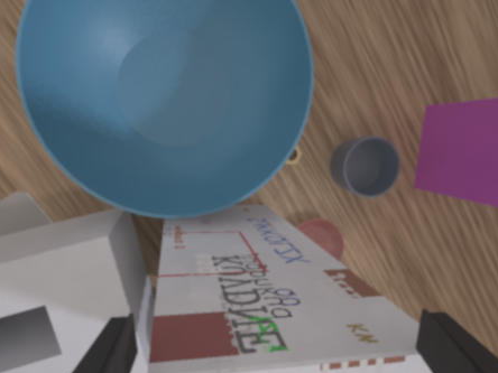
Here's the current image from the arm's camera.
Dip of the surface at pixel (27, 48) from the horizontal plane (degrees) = 85
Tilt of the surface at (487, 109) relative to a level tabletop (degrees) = 90
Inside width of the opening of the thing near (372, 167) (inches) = 1.8
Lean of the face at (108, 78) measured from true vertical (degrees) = 55
